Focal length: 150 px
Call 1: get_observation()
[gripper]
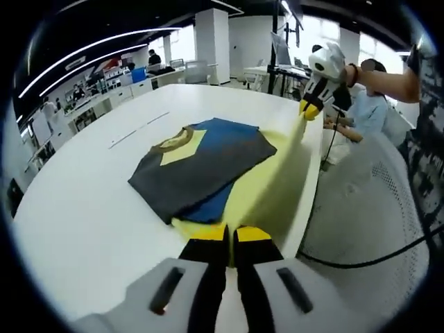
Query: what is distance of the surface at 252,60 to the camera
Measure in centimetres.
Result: ~399.8 centimetres.
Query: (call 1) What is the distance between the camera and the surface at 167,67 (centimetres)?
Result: ~221.4 centimetres.
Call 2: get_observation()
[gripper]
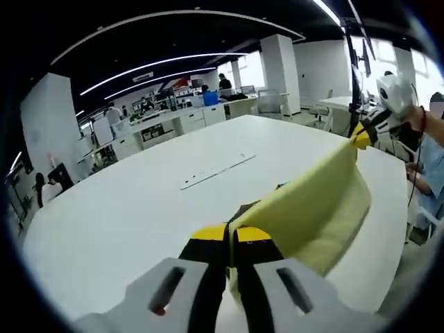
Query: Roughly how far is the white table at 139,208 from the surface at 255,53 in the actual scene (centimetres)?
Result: ~628.3 centimetres.
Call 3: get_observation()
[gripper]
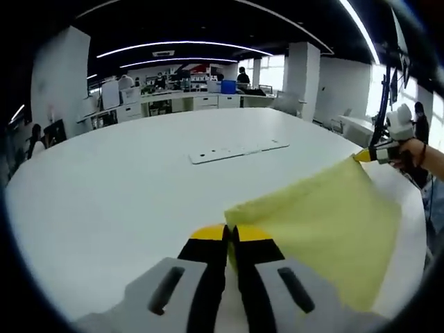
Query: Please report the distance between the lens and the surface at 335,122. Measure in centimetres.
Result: ~222.3 centimetres.
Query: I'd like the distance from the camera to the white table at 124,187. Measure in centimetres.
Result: ~22.4 centimetres.
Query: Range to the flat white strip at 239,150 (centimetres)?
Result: ~37.6 centimetres.
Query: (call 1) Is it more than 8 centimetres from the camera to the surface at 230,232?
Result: Yes.
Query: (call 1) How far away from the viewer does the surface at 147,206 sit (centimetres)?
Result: ~22.5 centimetres.
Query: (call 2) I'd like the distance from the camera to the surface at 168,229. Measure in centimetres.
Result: ~29.2 centimetres.
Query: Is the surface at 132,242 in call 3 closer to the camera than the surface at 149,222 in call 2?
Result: Yes.
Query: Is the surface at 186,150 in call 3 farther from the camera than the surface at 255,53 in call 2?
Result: No.
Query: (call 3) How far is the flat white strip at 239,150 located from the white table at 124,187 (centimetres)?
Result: ~28.3 centimetres.
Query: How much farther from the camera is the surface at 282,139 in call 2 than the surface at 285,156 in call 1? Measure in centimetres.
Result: 47.1 centimetres.
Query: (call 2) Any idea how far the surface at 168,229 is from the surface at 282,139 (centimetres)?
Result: ~57.8 centimetres.
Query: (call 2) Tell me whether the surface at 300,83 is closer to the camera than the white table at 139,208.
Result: No.
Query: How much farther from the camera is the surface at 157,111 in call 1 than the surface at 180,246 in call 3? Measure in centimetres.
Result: 41.1 centimetres.
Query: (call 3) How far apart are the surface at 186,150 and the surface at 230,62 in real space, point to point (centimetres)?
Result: ~756.8 centimetres.
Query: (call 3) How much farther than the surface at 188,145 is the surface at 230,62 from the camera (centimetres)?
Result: ~567.7 centimetres.
